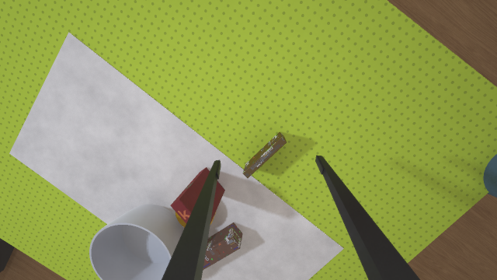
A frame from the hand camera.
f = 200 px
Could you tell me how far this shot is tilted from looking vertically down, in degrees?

13

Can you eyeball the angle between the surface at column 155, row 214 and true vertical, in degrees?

8

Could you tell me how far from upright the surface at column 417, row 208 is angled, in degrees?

90

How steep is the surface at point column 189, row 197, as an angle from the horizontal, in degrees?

90

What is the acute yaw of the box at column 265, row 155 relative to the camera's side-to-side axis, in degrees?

45

